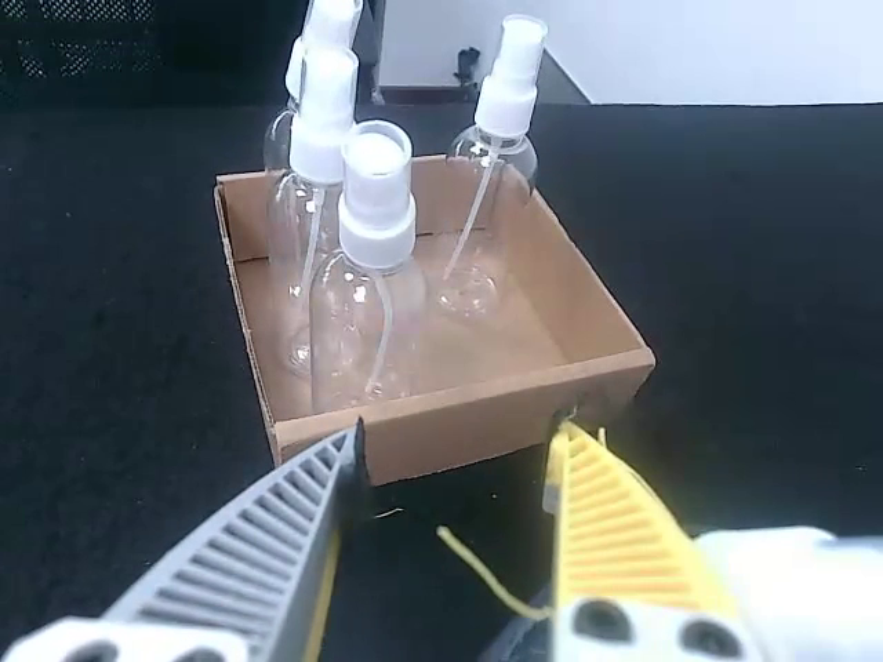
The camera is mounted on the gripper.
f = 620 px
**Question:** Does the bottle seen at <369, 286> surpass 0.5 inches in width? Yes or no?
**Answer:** yes

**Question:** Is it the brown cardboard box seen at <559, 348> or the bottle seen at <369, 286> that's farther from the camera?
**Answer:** the brown cardboard box

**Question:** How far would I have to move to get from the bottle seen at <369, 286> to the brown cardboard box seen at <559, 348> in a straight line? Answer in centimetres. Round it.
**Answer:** 15 centimetres

